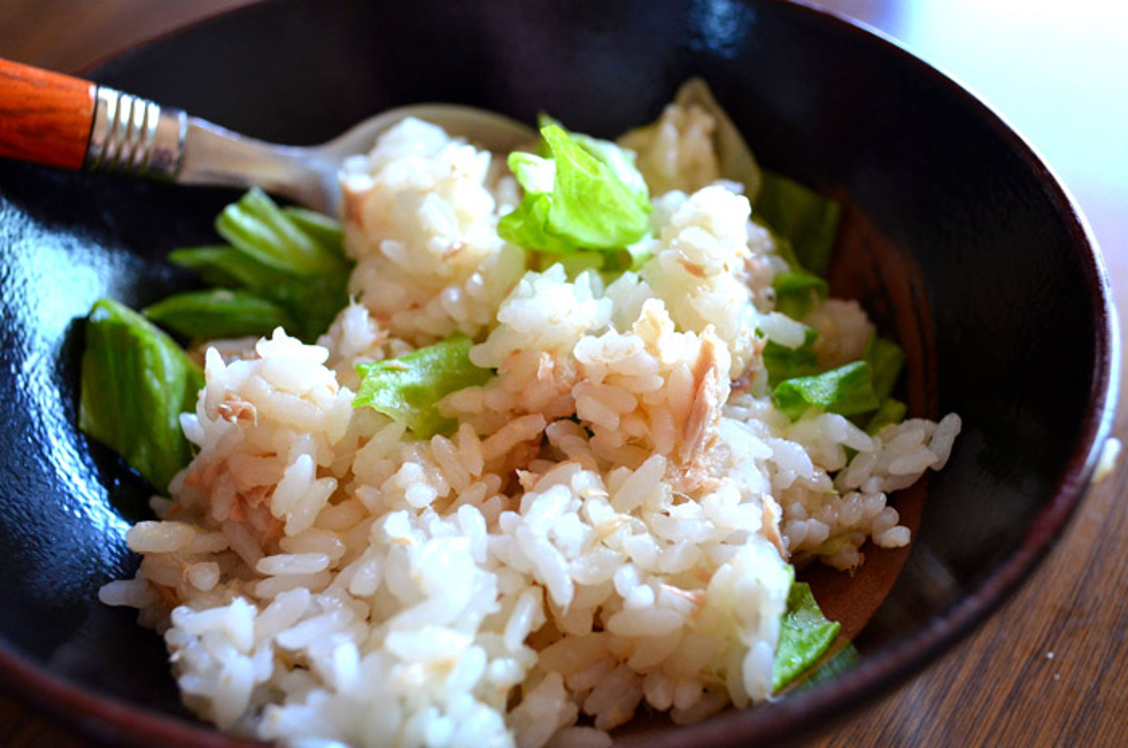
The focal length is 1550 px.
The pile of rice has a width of 10.5 cm.
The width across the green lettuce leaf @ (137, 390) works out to 1.9 cm.
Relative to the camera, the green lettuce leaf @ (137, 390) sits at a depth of 22.8 cm.
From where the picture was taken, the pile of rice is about 20.6 cm away.
